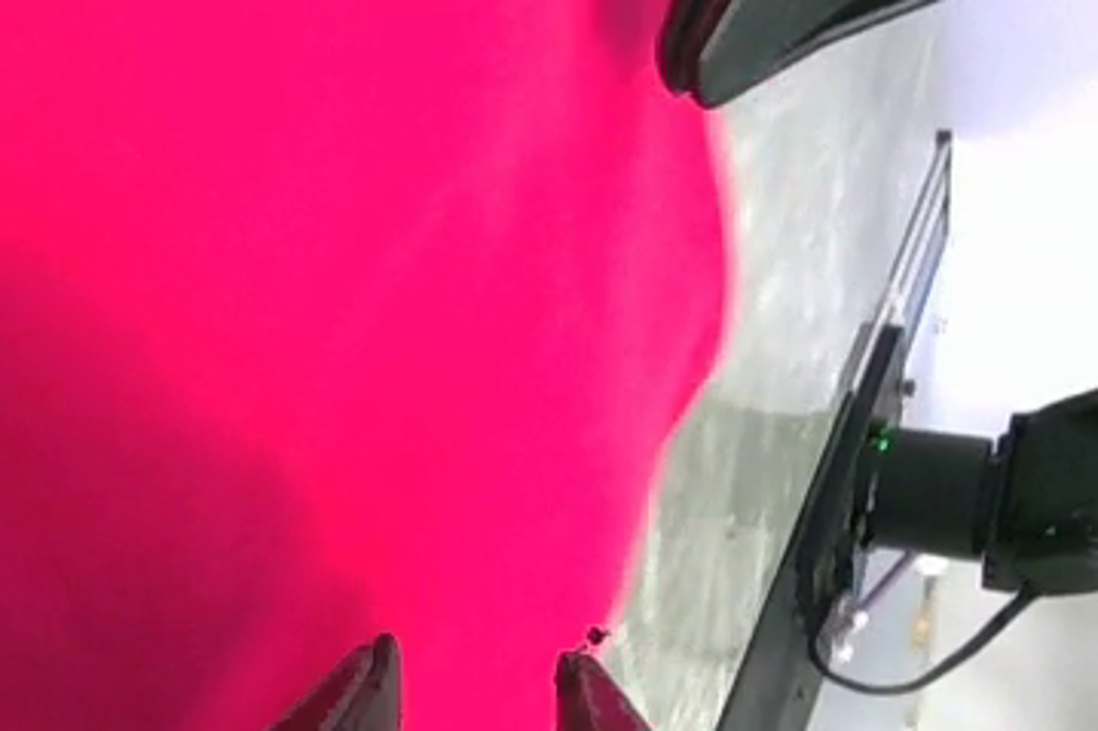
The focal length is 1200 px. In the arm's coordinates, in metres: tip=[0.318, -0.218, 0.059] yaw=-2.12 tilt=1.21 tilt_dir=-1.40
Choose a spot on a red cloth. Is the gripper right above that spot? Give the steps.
Red cloth: at (136, 237)
Where the gripper would land: (193, 625)
Error right in the picture ≈ -0.010 m
Error up in the picture ≈ 0.054 m
Picture right, in the arm's axes = (cos(yaw), sin(yaw)) = (cos(-2.12), sin(-2.12)) = (-0.522, -0.853)
Picture up, in the arm's axes = (-sin(yaw), cos(yaw)) = (0.853, -0.522)
Move = error right × picture right + error up × picture up = -0.010 × (-0.522, -0.853) + 0.054 × (0.853, -0.522) = (0.051, -0.020) m
Target = tip + move = (0.318, -0.218) + (0.051, -0.020) = (0.369, -0.238) m
Distance to move = √(0.051² + (-0.020)²) = 0.055 m
Lined up (within 0.02 m)? 0.055 ≥ 0.02, so no
